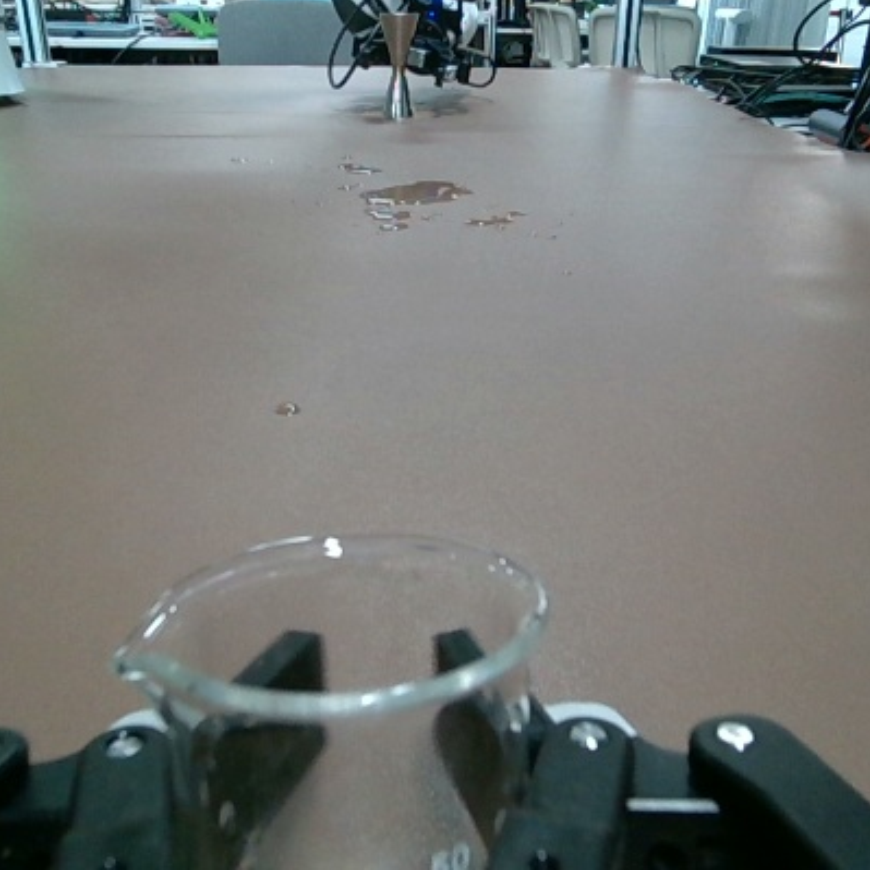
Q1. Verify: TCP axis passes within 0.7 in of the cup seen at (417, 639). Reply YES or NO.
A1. YES

